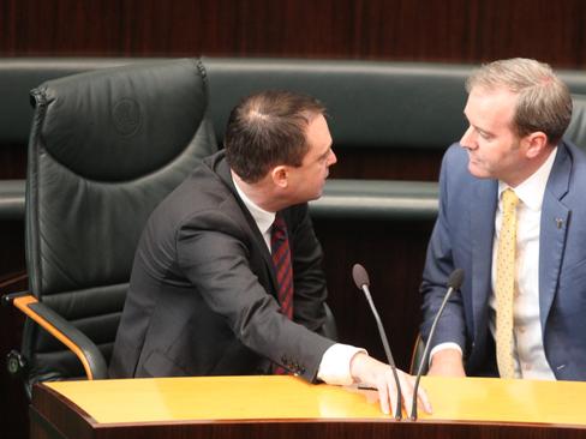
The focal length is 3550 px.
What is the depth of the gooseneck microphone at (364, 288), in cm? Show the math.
Opposite edges: (354, 263), (401, 416)
Physical size across the view ~ 29.3 cm
Apparent size = sqrt((401 - 354)**2 + (416 - 263)**2) = 160 px
Depth = focal length * physical size / apparent size = 3550 * 29.3 / 160 = 650.1 cm
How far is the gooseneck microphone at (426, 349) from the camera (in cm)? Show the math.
Opposite edges: (460, 269), (410, 418)
Physical size across the view ~ 28.7 cm
Apparent size = sqrt((460 - 410)**2 + (418 - 269)**2) = 157 px
Depth = focal length * physical size / apparent size = 3550 * 28.7 / 157 = 648.9 cm
